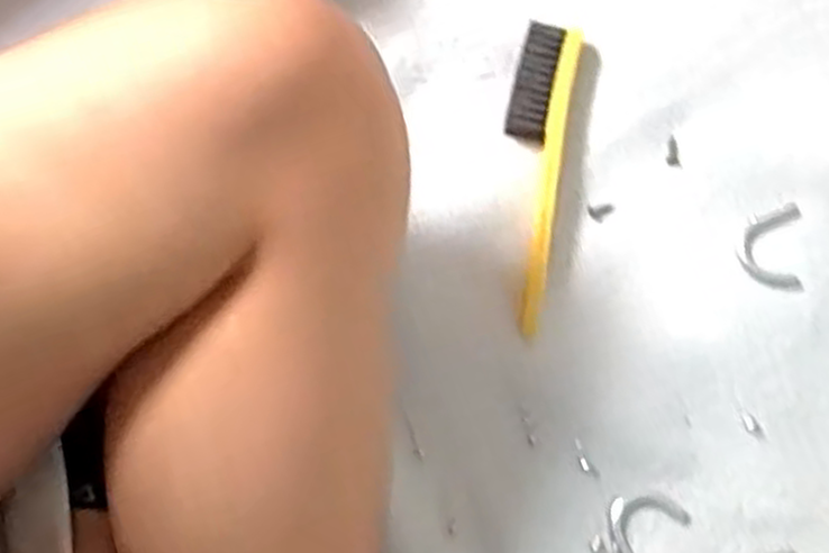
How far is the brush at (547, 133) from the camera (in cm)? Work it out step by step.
Opposite edges: (567, 28), (519, 330)
Physical size across the line of sight ≈ 16.4 cm
Size in the image = √((567 - 519)² + (330 - 28)²) = 306 px
Focal length ≈ 860 px
Distance = focal length · physical size / size in the image = 860 · 16.4 / 306 = 46.1 cm
